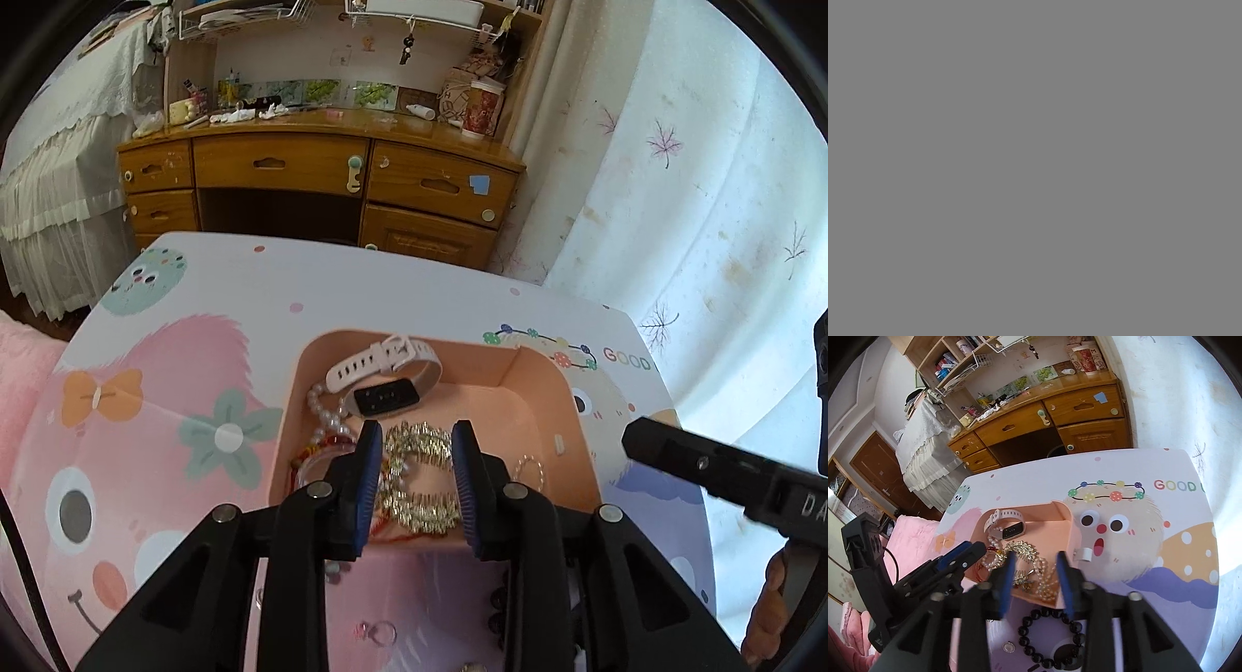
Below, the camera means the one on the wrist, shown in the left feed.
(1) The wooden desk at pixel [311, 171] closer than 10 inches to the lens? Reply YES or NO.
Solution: NO
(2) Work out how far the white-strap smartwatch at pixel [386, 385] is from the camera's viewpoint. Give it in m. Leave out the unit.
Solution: 0.221
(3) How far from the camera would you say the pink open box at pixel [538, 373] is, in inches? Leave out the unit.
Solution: 8.8
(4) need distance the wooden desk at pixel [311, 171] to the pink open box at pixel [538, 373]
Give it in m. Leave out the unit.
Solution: 0.694
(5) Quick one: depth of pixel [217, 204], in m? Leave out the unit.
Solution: 0.761
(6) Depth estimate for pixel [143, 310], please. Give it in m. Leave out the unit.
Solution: 0.229
